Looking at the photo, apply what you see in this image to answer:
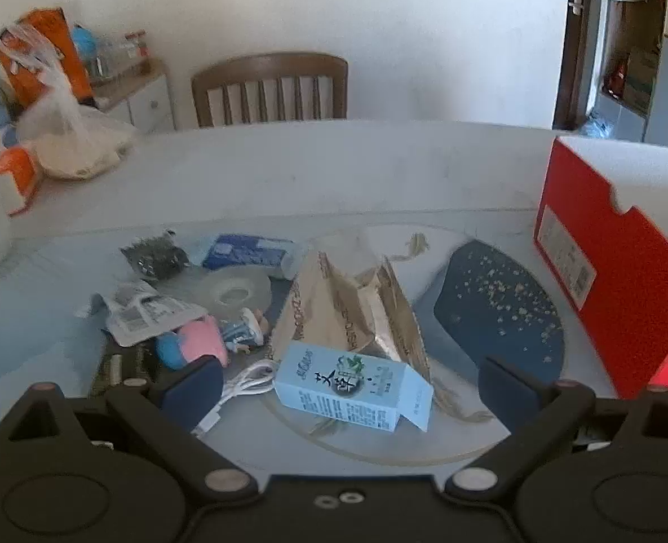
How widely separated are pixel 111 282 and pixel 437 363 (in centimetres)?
28.1

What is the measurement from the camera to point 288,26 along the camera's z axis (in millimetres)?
1056

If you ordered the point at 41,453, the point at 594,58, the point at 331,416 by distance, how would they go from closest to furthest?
the point at 41,453
the point at 331,416
the point at 594,58

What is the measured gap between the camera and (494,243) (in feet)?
1.201

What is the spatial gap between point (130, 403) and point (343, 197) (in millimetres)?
379

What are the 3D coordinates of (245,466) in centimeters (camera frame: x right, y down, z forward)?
(-4.9, 10.7, 21.0)

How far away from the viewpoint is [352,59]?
1124mm

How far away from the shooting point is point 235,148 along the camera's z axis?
56.4cm

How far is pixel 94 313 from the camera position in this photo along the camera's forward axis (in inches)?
12.11

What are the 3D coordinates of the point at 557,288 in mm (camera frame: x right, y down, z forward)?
(184, 15, 313)

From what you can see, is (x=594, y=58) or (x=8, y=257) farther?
(x=594, y=58)

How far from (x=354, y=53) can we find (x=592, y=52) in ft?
7.458

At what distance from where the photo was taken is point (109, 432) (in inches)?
3.06

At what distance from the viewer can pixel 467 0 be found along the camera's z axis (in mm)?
1001

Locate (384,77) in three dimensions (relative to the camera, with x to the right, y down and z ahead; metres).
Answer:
(0.146, -0.580, 1.158)

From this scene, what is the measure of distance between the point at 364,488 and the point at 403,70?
1.276 meters

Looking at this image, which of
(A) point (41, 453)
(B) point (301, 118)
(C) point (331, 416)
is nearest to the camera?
(A) point (41, 453)

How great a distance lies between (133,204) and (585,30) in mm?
3135

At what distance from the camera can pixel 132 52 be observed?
0.903 m

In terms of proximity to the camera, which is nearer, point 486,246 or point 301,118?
point 486,246

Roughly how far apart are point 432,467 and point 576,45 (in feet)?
10.673

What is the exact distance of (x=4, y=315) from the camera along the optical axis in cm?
30.6

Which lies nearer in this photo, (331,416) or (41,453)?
(41,453)
